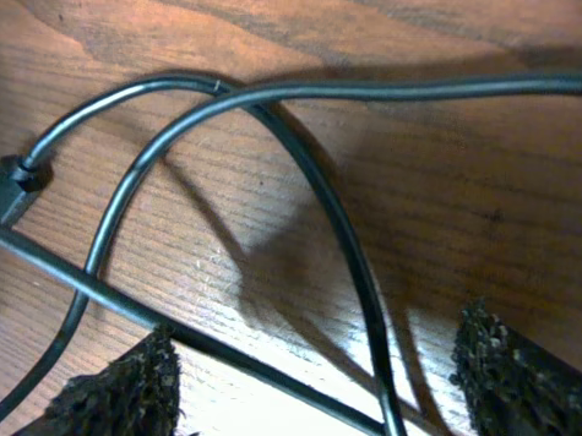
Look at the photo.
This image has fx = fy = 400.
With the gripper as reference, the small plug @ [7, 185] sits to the left.
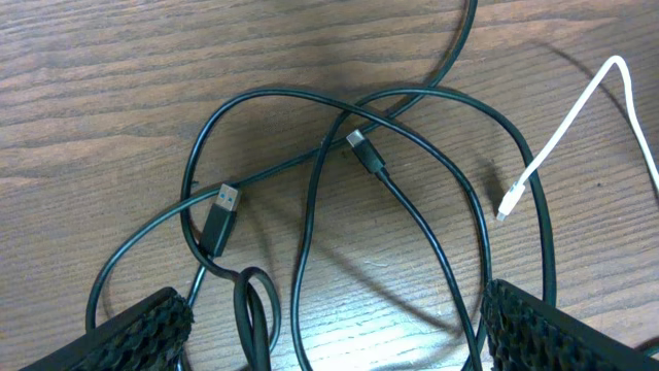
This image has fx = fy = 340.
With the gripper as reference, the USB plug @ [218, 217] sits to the left.
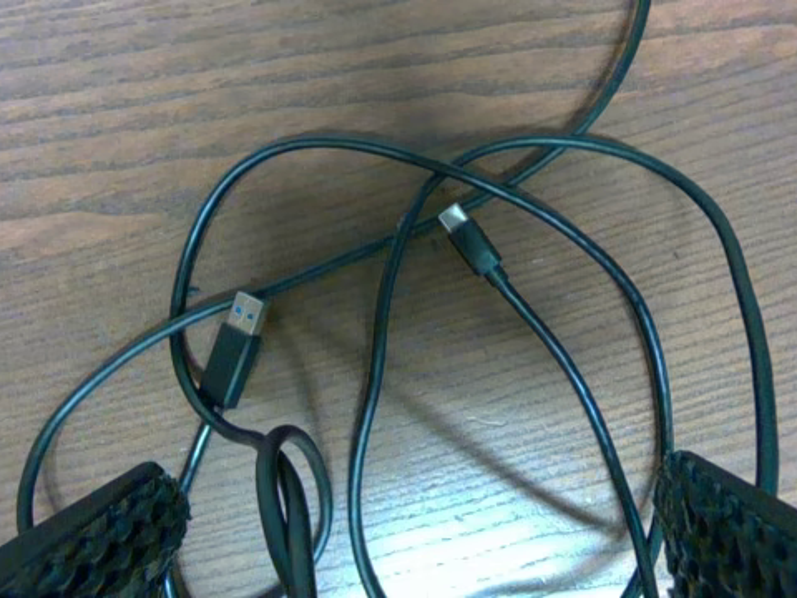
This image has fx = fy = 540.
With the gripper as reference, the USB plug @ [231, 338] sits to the left.
